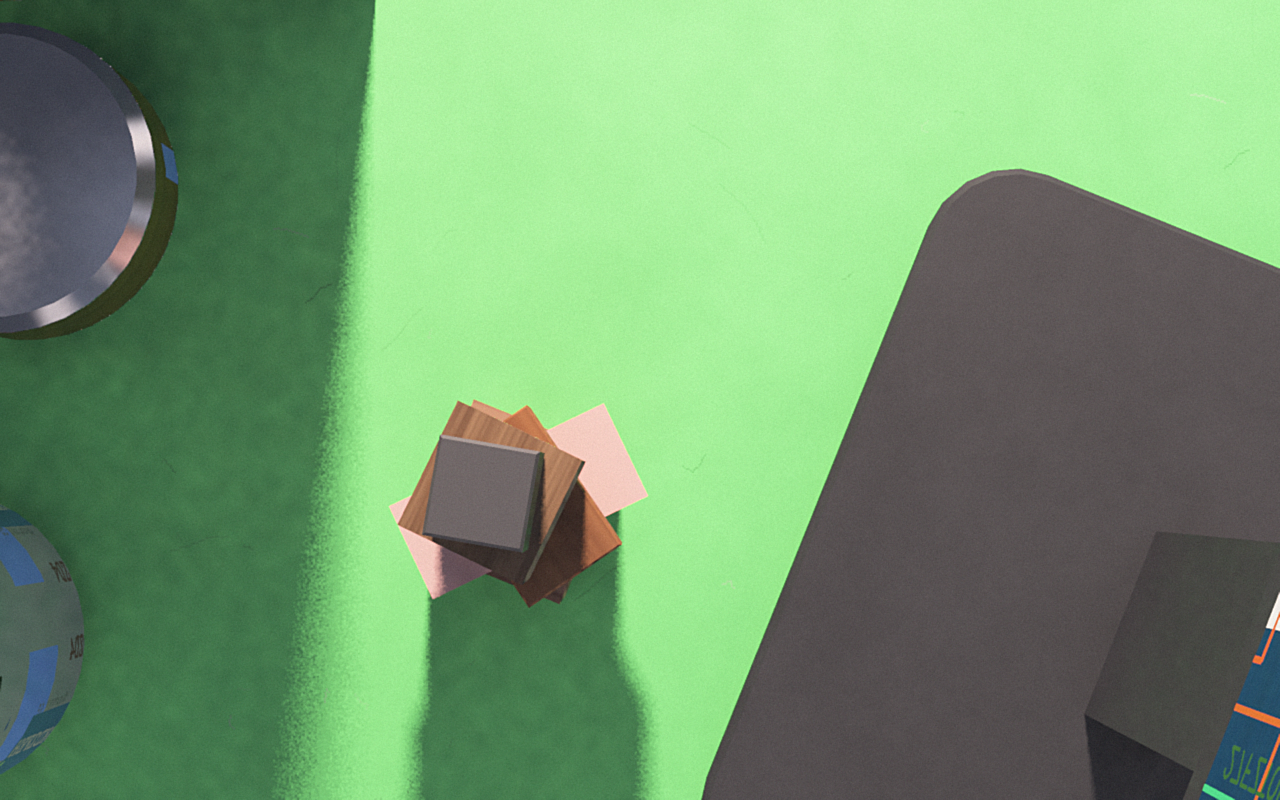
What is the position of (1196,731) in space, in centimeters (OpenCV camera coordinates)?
(12.7, 7.6, 44.4)

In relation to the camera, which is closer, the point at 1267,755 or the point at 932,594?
the point at 1267,755

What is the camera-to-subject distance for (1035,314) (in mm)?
548

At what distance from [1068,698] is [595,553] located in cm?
16.0

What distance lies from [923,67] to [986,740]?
19.2cm

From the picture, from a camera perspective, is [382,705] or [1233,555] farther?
[382,705]

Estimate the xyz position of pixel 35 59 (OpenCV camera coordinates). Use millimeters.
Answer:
(-163, -92, 526)

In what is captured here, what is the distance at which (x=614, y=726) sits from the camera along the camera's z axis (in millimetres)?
553

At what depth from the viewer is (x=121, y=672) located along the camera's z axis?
1.817 ft

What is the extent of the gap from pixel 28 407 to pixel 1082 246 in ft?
0.996

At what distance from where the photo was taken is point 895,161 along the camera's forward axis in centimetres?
56.0

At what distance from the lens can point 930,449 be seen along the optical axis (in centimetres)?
54.6

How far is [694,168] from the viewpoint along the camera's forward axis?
56.0 cm

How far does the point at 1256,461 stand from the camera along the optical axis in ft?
1.792

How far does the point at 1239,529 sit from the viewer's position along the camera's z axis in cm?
54.5

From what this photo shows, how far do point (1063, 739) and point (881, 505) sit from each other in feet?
0.271

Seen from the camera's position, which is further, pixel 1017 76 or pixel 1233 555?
pixel 1017 76

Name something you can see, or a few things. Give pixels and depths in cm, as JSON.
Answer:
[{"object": "block", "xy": [483, 493], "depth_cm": 41.1}]
